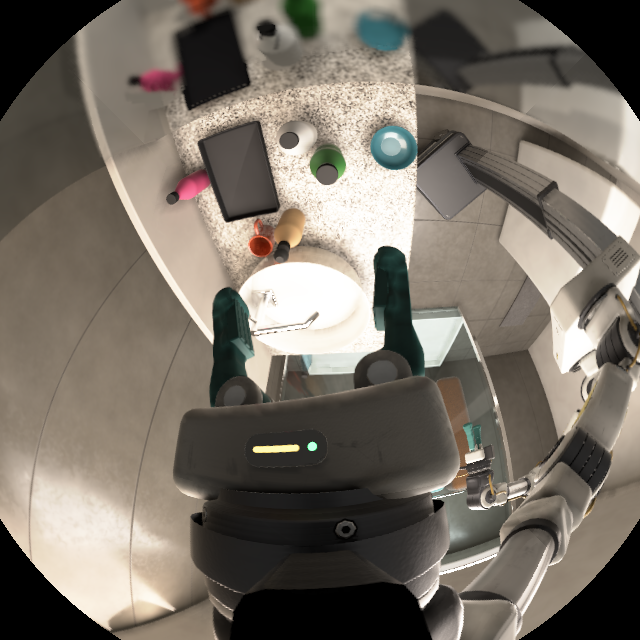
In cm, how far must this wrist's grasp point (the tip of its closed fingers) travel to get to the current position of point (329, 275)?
70.0

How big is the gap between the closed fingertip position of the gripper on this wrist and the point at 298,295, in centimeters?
77.4

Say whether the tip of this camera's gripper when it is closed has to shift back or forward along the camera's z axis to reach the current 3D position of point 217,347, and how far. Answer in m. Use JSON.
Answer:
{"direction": "back", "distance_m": 0.028}

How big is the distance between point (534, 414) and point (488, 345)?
1335 mm

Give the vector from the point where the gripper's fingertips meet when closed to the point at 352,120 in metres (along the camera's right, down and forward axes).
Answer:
(0.090, -0.486, 0.295)

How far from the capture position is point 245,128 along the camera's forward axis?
42.7 cm

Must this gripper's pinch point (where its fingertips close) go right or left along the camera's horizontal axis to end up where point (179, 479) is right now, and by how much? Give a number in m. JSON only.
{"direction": "left", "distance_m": 0.029}

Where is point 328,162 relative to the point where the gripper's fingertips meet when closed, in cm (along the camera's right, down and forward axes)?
(2.3, -26.7, 22.5)

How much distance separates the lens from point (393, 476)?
0.034 meters

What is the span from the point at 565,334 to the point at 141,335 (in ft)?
4.670

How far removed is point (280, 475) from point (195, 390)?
1409mm

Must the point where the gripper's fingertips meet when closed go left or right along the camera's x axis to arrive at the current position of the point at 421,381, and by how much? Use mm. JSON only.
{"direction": "right", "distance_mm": 30}

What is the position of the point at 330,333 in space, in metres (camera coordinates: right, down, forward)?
(0.047, 0.060, 1.005)

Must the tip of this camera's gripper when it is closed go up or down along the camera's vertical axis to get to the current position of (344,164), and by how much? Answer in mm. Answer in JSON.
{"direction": "up", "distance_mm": 292}

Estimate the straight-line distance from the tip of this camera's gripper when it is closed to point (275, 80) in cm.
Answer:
40.0

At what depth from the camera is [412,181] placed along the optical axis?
53.1cm

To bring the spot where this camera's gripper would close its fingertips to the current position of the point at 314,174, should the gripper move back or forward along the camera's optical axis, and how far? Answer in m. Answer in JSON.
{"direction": "forward", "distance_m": 0.274}

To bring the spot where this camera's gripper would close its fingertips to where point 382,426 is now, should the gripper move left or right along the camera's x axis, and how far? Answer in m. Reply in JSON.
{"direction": "right", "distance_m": 0.020}

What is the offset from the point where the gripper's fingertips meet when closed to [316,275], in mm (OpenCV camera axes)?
(-5, -139, 688)

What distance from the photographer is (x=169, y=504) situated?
70.5cm
